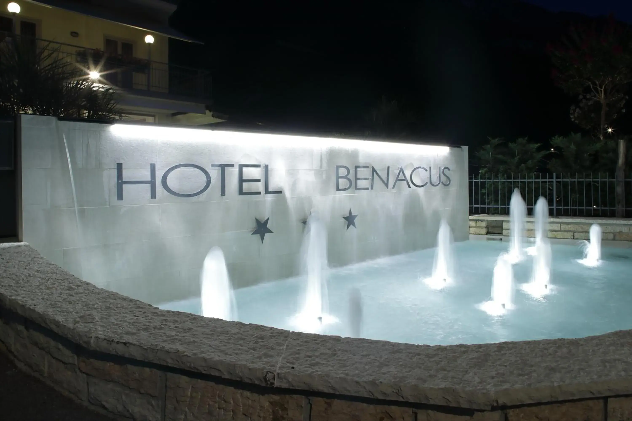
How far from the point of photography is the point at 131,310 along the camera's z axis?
3.52 metres

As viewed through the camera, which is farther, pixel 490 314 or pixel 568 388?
pixel 490 314

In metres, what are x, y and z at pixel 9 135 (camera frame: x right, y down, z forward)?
(-3.66, -0.90, 6.25)

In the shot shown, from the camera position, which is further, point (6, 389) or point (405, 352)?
point (6, 389)

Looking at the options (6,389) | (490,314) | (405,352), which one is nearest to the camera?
(405,352)

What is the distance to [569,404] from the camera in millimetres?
2373

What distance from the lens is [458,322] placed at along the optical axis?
6652 millimetres

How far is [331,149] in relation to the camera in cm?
1010

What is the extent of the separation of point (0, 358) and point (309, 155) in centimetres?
654

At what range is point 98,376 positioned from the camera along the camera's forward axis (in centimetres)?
304

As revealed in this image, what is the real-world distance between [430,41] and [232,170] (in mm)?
63568

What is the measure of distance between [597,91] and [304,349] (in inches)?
924

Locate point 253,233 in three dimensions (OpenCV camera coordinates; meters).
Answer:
(-1.06, 0.40, 8.78)

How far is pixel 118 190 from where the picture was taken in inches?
280

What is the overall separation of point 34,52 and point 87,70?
356 inches

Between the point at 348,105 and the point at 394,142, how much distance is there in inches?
1405

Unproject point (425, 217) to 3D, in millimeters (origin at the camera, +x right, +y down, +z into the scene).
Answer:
(2640, 176, 12617)

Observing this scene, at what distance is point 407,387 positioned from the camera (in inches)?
92.7

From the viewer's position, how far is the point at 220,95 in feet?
134

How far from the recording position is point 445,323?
6.60 meters

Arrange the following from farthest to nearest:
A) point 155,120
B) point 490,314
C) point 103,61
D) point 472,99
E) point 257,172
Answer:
1. point 472,99
2. point 155,120
3. point 103,61
4. point 257,172
5. point 490,314

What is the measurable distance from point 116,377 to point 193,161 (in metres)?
5.27

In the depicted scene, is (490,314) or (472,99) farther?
(472,99)
